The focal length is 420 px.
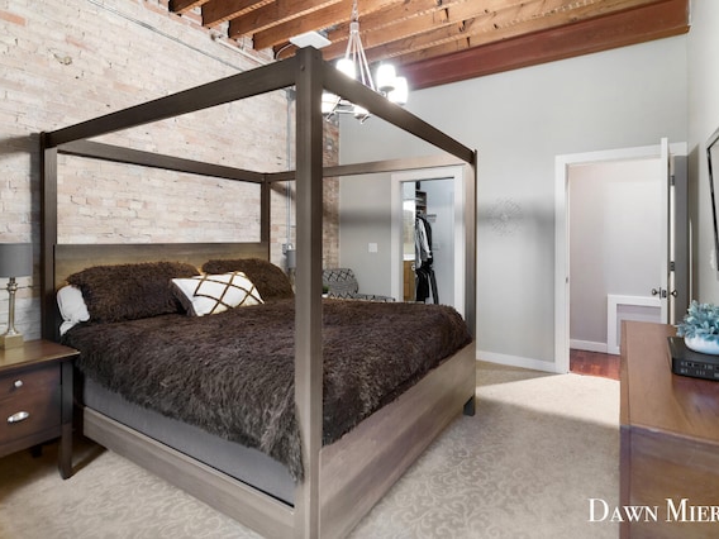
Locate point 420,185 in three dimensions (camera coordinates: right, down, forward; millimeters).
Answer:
(957, -1313, 6614)

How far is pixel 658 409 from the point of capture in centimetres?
116

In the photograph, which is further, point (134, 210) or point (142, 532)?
point (134, 210)

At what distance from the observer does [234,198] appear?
3.91 m

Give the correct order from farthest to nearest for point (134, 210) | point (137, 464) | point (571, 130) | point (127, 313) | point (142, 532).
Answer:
point (571, 130)
point (134, 210)
point (127, 313)
point (137, 464)
point (142, 532)

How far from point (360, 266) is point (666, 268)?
10.1 ft

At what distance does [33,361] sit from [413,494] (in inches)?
74.2

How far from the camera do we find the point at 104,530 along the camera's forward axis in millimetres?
1732

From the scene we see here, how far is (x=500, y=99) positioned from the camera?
13.5 ft

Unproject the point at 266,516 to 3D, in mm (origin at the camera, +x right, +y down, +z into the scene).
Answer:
(-337, 896, 1541)

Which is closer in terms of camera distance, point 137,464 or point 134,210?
point 137,464

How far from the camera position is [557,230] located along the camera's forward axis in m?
3.87

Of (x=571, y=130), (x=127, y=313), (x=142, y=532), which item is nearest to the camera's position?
(x=142, y=532)

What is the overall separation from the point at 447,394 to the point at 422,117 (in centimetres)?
312

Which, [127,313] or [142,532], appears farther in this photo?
[127,313]

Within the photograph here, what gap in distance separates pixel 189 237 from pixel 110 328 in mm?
1326

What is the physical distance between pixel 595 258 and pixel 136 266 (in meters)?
4.59

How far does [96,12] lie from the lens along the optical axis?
286cm

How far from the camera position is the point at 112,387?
6.66 feet

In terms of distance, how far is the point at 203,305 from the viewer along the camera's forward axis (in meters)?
2.78

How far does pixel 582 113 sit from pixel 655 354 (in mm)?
2760

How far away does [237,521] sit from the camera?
1789 mm

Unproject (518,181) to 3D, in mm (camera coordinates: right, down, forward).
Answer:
(1524, -845, 4069)
